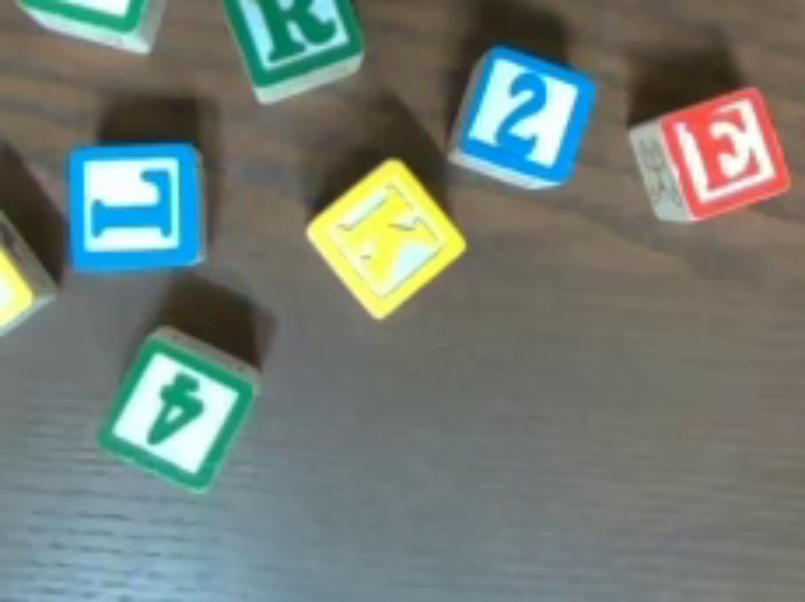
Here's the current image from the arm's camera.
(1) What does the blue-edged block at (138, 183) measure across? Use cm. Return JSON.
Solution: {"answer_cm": 3.1}
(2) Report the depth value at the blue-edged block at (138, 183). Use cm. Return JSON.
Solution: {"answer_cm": 27.8}
